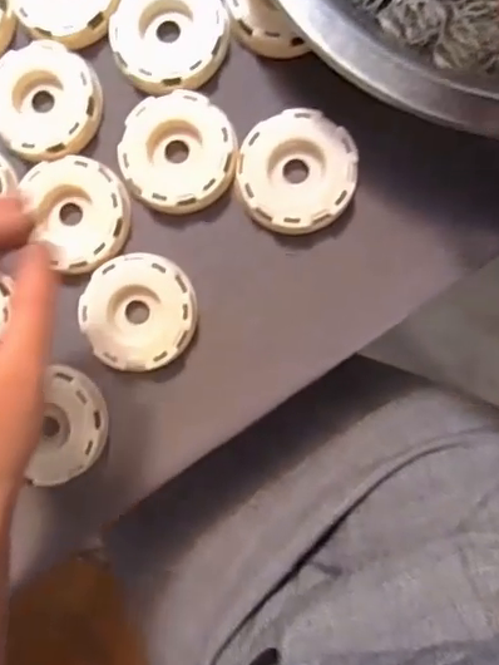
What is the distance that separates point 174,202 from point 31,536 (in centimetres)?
21.6

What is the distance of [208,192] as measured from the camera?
1.280 feet

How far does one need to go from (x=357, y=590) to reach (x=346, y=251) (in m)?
0.207

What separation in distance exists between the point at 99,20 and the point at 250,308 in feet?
0.623

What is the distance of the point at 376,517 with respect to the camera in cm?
50.0

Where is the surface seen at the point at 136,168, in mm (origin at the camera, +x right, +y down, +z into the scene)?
(-65, -94, 388)

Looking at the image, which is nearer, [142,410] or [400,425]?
[142,410]

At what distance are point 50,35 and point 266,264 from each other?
0.606 feet

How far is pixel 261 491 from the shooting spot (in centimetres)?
53.2

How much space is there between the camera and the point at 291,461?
521 millimetres

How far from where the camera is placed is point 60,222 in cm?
40.3

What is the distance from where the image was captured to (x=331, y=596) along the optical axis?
455 mm

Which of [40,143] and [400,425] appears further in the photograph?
[400,425]

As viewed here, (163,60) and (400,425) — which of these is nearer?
(163,60)

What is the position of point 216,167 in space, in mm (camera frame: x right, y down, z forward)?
(-20, -93, 388)

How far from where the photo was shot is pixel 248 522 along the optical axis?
53.0 centimetres

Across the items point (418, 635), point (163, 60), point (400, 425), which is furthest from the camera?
point (400, 425)

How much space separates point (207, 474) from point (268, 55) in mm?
307

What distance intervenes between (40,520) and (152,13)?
1.004ft

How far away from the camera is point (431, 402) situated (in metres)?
0.523

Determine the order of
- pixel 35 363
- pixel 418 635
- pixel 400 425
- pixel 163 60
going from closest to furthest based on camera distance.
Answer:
pixel 35 363 → pixel 163 60 → pixel 418 635 → pixel 400 425

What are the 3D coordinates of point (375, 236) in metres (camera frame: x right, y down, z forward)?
(0.069, -0.056, 0.408)

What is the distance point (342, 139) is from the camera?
387 millimetres
